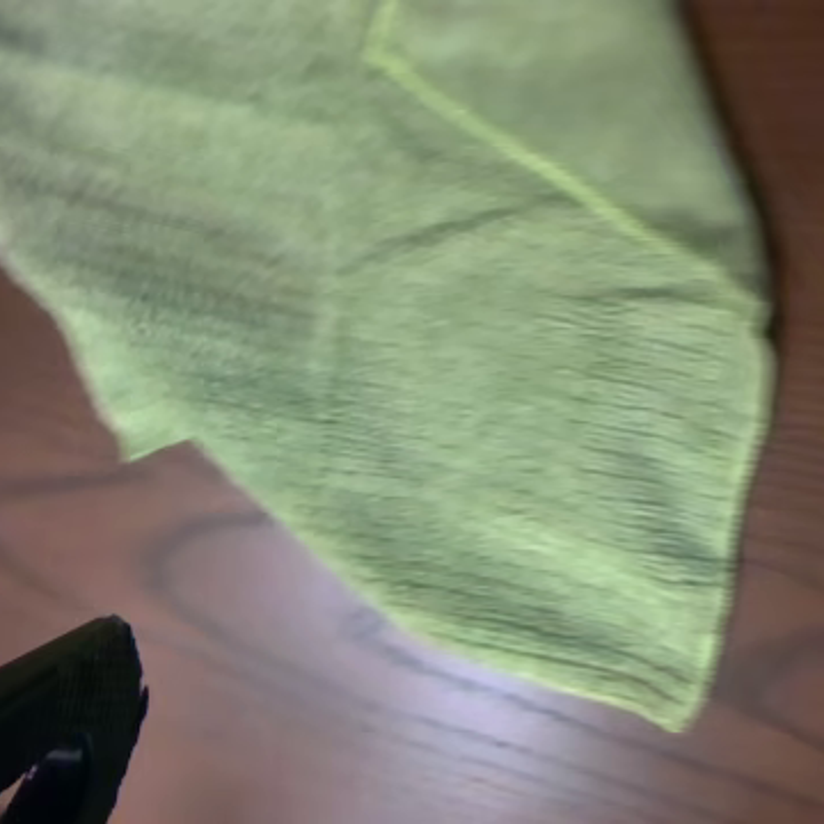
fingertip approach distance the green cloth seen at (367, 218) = 18.5 cm.
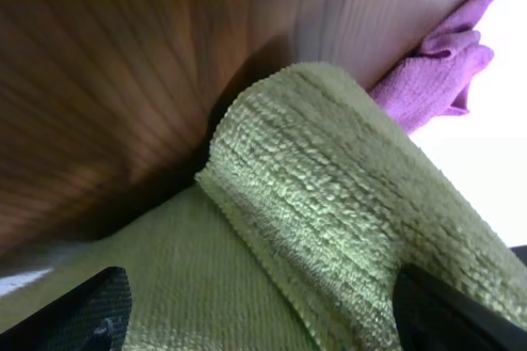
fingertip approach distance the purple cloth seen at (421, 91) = 24.5 cm.
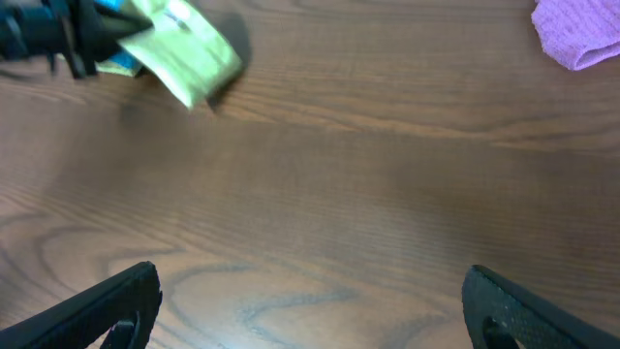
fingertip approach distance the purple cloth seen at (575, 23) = 31.2 cm.
